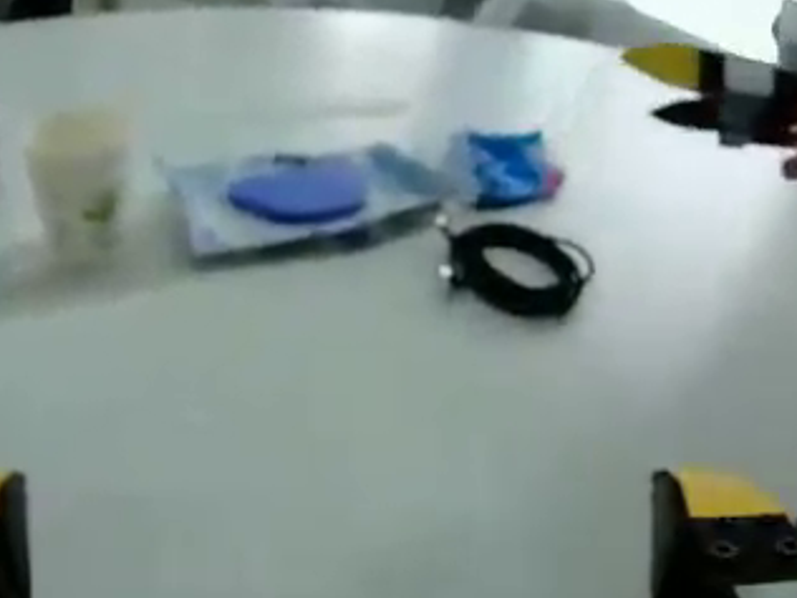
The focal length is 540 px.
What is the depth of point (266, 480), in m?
0.212
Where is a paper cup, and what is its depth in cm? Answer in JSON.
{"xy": [76, 157], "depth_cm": 25.9}
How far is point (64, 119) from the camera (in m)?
0.295
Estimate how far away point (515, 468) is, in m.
0.233
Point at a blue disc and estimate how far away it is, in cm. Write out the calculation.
Pixel: (324, 190)
Endpoints: (228, 191), (364, 191)
Size in the image = 364 - 228 = 136 px
Real size ~ 10.3 cm
Distance from the camera = focal length * real size / size in the image = 540 * 10.3 / 136 = 40.9 cm
